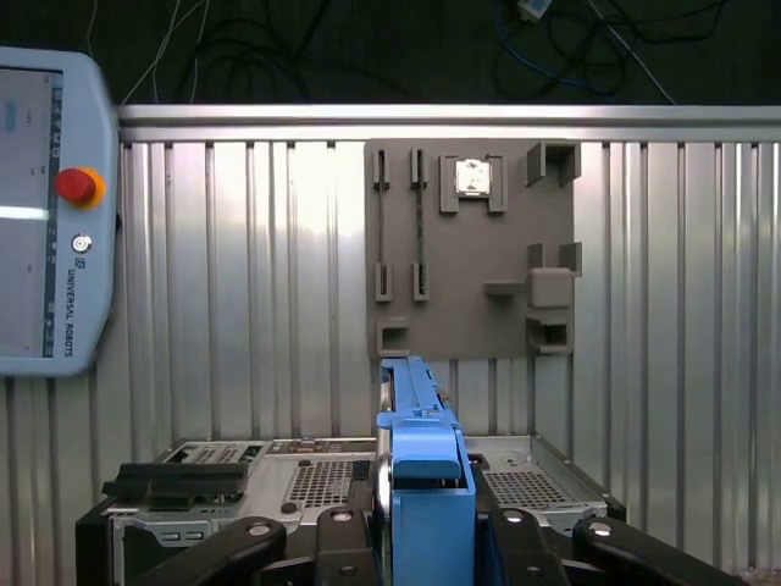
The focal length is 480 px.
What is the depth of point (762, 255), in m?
0.497
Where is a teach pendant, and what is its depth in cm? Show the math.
Pixel: (49, 208)
Edges: (59, 51), (59, 376)
Span in pixels = 376 − 51 = 325 px
Real span ≈ 29.4 cm
Depth = focal length × real span / span in pixels = 480 × 29.4 / 325 = 43.4 cm
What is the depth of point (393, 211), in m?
0.473
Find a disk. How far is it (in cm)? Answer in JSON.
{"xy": [421, 427], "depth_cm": 12.7}
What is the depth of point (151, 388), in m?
0.476
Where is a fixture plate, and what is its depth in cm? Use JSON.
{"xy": [470, 244], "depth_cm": 47.7}
